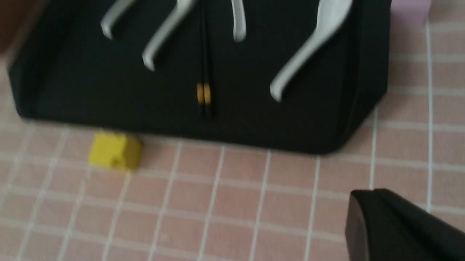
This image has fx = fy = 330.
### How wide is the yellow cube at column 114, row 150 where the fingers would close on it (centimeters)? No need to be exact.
Just about 5 centimeters.

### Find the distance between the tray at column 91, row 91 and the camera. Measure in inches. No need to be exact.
That's 16 inches.

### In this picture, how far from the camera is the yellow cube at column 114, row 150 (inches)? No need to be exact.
Its depth is about 14 inches.

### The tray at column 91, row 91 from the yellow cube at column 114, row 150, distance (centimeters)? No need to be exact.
They're about 11 centimeters apart.

